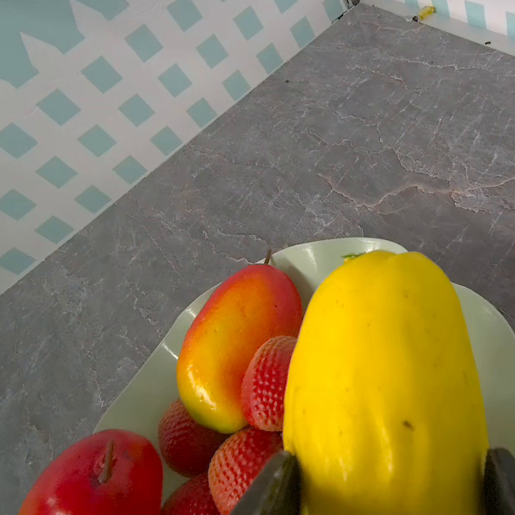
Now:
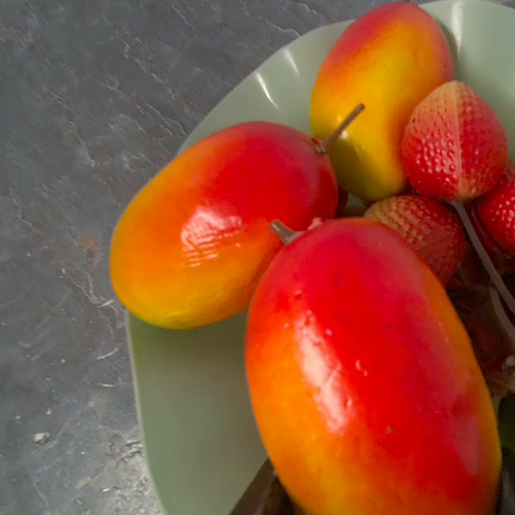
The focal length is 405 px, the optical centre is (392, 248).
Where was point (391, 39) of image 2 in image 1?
[221, 307]
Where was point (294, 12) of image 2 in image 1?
[246, 243]
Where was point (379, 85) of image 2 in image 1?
[210, 348]
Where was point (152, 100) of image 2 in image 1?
[146, 341]
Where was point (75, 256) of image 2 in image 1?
hidden
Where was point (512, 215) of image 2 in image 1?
hidden
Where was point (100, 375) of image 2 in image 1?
out of view
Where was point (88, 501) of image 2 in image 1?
out of view
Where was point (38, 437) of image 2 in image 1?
out of view
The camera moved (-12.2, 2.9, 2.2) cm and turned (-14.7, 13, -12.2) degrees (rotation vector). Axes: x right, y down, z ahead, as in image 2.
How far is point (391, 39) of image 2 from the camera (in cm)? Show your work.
Same point in image 1: (221, 307)
Lens distortion: small, but non-square pixels can throw off triangulation
Depth ≈ 14.9 cm
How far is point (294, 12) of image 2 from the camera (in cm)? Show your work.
Same point in image 1: (246, 243)
Lens distortion: small, but non-square pixels can throw off triangulation
Depth ≈ 27.8 cm
